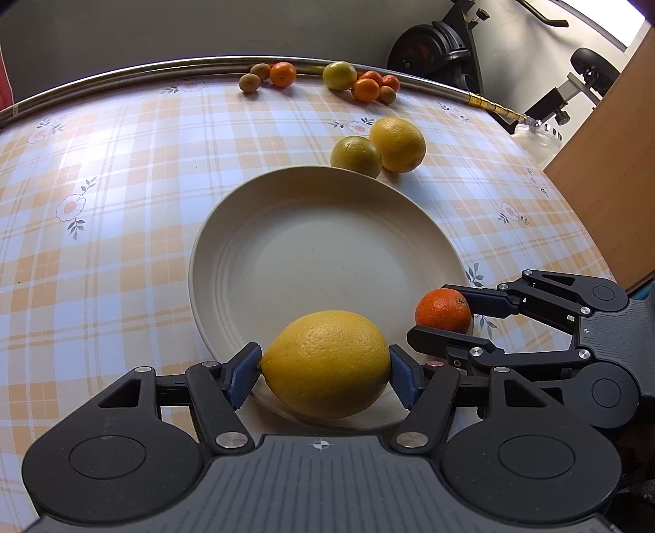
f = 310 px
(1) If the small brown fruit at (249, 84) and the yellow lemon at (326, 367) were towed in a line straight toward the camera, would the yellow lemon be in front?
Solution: Yes
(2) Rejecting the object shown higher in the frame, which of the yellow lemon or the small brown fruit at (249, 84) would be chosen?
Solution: The yellow lemon
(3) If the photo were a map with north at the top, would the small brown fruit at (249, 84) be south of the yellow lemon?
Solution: No
